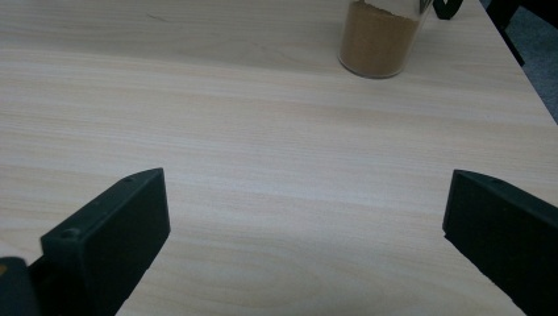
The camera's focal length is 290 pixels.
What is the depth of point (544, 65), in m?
1.192
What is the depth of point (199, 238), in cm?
15.8
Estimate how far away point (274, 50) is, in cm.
26.4
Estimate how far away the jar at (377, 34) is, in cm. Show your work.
Physical span ≈ 5.6 cm
Opposite edges: (343, 29), (413, 41)
Span in the image = √((413 − 343)² + (41 − 29)²) = 71 px
Distance from the camera = focal length × physical span ÷ span in the image = 290 × 5.6 ÷ 71 = 22.9 cm
